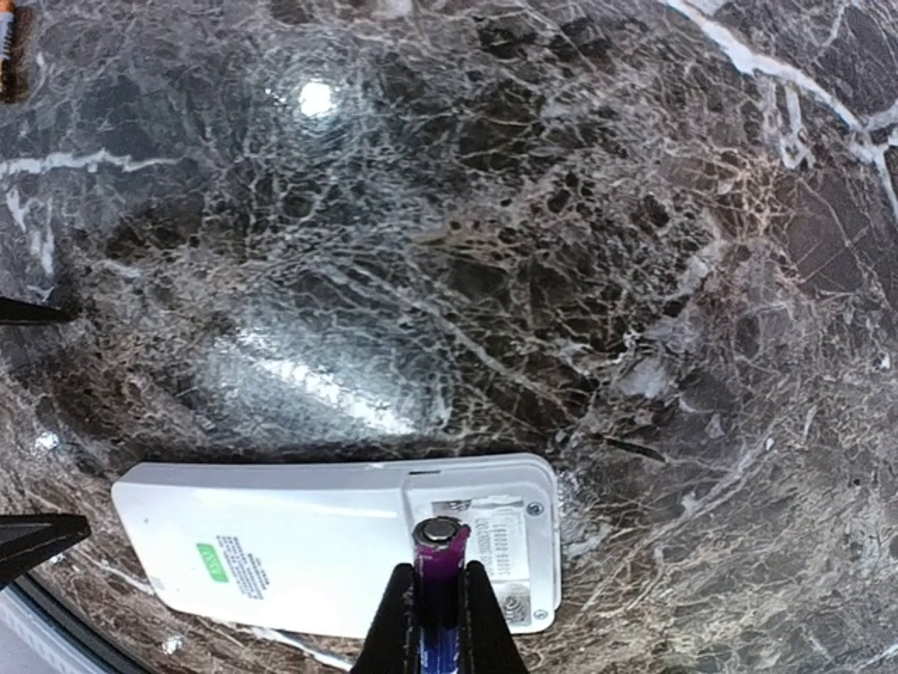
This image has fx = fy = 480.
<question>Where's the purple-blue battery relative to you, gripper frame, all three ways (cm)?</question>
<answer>right 0.1, up 1.9, back 0.3</answer>
